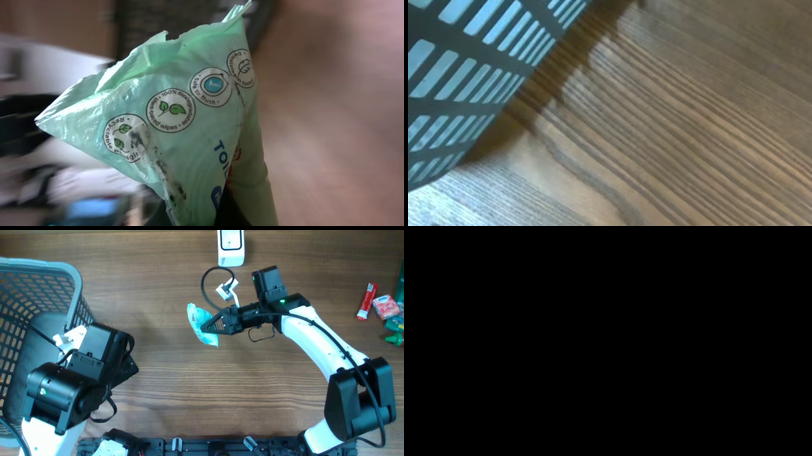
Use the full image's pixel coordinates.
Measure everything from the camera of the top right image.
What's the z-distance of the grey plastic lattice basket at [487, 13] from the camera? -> I'd estimate 20.0 centimeters.
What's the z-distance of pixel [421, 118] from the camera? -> I'd estimate 22.1 centimeters.
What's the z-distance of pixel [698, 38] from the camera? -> I'd estimate 37.5 centimeters.
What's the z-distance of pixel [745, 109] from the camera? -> I'd estimate 36.6 centimeters.
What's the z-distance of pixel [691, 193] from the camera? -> I'd estimate 36.6 centimeters.
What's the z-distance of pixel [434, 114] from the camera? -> I'd estimate 23.0 centimeters.
